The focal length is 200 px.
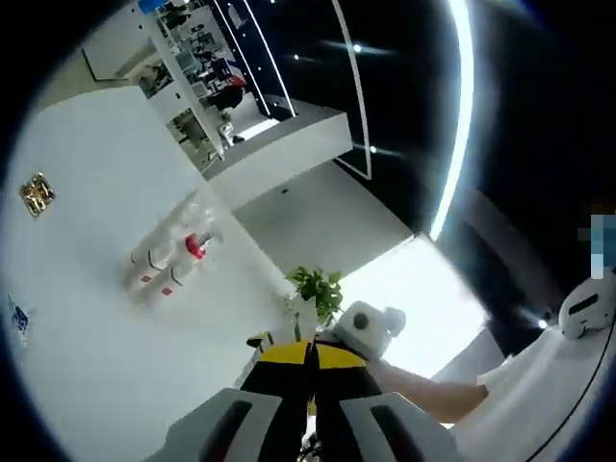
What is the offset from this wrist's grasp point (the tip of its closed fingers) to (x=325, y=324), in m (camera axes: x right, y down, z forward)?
(0.068, 0.376, 0.997)

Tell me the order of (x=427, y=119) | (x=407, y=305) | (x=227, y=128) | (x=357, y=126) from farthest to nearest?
(x=227, y=128) > (x=357, y=126) > (x=407, y=305) > (x=427, y=119)

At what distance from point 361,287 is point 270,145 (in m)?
2.255

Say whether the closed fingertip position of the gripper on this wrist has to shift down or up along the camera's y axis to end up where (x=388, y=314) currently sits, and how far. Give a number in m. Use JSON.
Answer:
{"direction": "down", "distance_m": 0.032}

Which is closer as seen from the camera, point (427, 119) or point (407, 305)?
point (427, 119)

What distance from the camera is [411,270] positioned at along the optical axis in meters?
2.588

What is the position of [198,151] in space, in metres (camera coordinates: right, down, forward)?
(-1.979, -1.700, 2.769)

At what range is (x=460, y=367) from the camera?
5.988 feet

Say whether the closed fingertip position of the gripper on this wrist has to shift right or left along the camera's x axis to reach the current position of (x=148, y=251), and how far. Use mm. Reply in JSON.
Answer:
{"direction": "left", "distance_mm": 227}

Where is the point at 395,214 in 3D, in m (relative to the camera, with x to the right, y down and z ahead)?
(1.293, -0.590, 3.053)

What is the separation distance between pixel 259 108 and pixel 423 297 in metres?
6.465

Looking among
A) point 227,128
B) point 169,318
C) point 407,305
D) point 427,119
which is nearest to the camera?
point 169,318

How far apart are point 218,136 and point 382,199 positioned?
9.326 ft

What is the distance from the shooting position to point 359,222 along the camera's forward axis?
3.085 m

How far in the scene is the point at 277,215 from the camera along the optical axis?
11.287ft

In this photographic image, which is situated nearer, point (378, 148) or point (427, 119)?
point (427, 119)

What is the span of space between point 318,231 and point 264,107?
4720mm

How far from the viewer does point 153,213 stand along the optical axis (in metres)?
0.364

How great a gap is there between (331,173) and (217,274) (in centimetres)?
356.4

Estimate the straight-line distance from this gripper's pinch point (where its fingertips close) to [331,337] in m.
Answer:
0.170

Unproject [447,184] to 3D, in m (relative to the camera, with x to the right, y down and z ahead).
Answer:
(1.400, -0.704, 1.734)

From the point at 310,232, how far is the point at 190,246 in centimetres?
290.6

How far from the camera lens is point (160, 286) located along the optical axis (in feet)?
0.789

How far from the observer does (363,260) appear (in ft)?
9.121

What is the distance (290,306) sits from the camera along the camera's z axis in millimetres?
1132

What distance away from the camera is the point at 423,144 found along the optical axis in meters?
2.057

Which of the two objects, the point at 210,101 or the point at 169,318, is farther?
the point at 210,101
